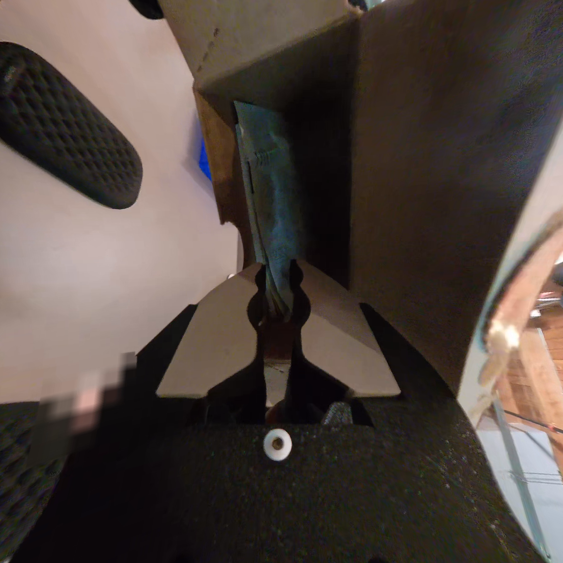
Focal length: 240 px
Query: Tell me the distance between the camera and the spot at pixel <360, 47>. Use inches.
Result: 2.9
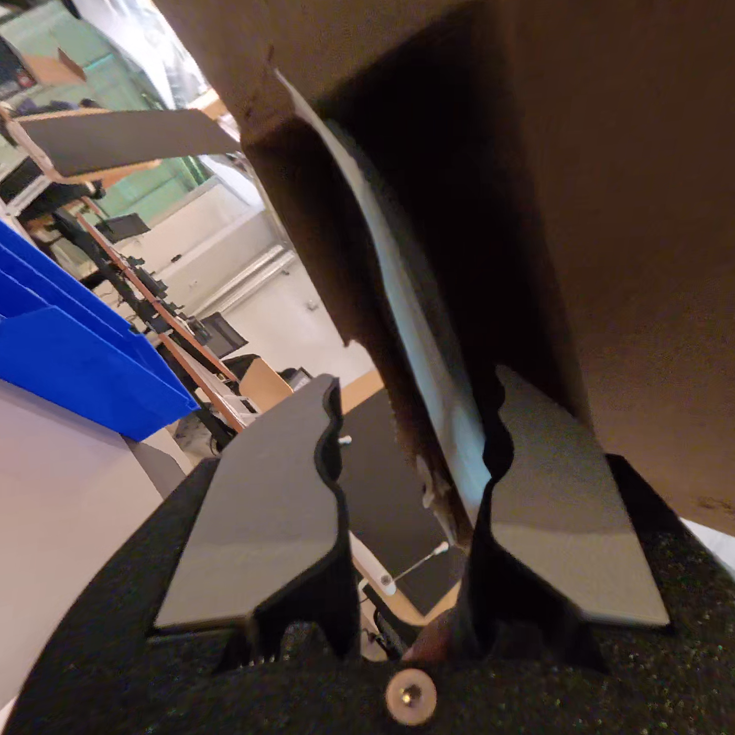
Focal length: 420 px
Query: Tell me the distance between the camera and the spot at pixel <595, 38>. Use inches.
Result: 3.0
